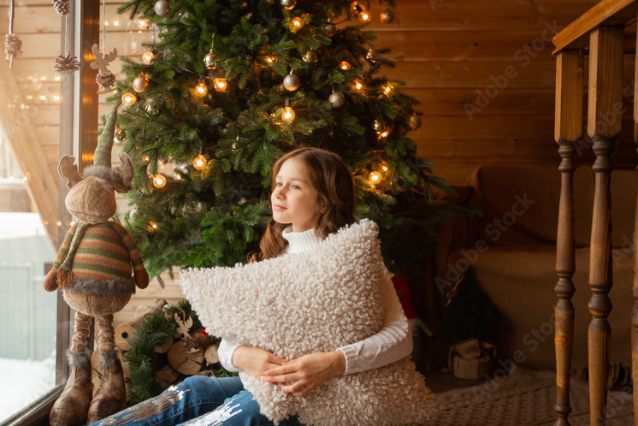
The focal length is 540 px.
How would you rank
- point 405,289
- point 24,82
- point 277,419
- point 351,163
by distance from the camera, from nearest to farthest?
point 277,419 → point 24,82 → point 351,163 → point 405,289

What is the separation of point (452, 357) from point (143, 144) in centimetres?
157

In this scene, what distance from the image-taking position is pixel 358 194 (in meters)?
1.82

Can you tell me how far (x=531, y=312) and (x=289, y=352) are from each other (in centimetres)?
157

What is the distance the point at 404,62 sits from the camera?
304cm

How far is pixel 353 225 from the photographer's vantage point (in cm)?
128

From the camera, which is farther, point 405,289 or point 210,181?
point 405,289

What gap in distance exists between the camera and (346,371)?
119 cm

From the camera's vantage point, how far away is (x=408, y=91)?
3.15 meters

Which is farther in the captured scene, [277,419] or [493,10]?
[493,10]

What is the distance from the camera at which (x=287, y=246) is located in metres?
1.44

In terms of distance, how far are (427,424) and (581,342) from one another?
0.97 metres

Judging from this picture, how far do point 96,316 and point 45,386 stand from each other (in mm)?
455

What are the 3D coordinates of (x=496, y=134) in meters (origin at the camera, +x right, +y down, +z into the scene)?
(1.05, -0.46, 3.33)

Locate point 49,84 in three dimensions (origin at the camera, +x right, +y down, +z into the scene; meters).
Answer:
(-0.90, -0.43, 1.75)

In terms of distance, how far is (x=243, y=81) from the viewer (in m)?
1.73

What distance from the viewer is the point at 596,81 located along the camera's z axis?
1.08 meters

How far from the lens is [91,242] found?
1.51 metres

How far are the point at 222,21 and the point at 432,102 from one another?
1.60 metres

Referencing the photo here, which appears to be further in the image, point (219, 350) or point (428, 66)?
point (428, 66)

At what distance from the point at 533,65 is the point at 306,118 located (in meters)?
1.78

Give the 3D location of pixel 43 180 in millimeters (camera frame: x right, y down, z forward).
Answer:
(-929, -111, 1759)

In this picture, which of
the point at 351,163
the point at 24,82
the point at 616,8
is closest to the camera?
the point at 616,8
